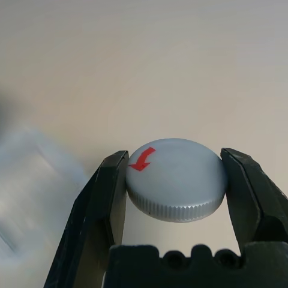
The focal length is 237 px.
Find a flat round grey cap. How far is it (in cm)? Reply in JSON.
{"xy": [175, 178], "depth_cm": 10.9}
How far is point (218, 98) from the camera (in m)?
0.40
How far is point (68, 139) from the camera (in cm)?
32.8
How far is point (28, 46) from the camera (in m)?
0.48
